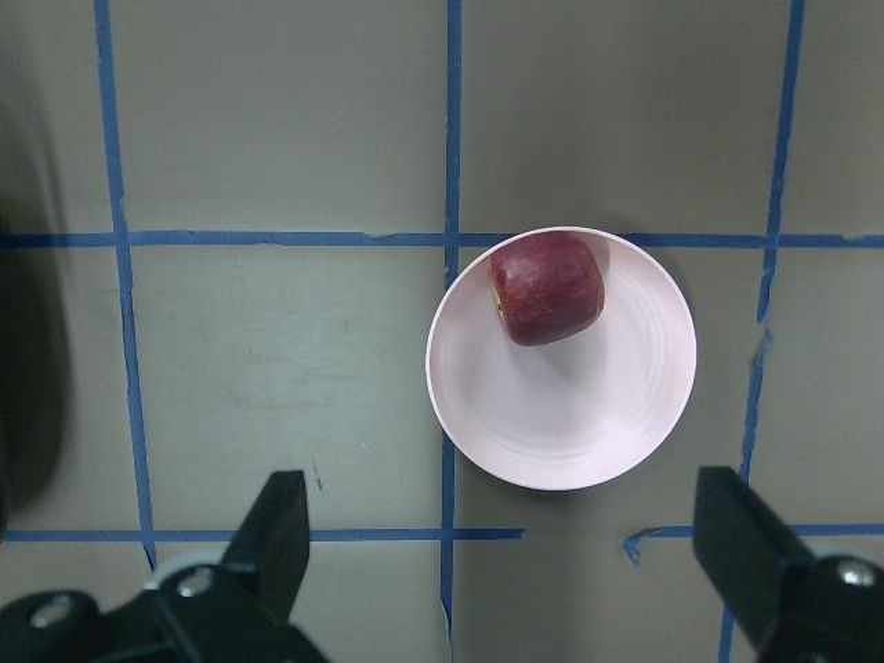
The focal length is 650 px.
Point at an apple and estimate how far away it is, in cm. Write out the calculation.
Location: (547, 283)
Endpoints: (530, 235), (564, 338)
Apparent span = √((564 − 530)² + (338 − 235)²) = 108 px
Real span ≈ 7.0 cm
Distance = focal length × real span / apparent span = 650 × 7.0 / 108 = 42.1 cm
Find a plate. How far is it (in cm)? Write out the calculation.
Location: (562, 415)
Endpoints: (426, 358), (695, 358)
Apparent span = 695 − 426 = 269 px
Real span ≈ 19.7 cm
Distance = focal length × real span / apparent span = 650 × 19.7 / 269 = 47.6 cm
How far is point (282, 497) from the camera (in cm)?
13.0
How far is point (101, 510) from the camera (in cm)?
51.2
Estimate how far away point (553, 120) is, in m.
0.46
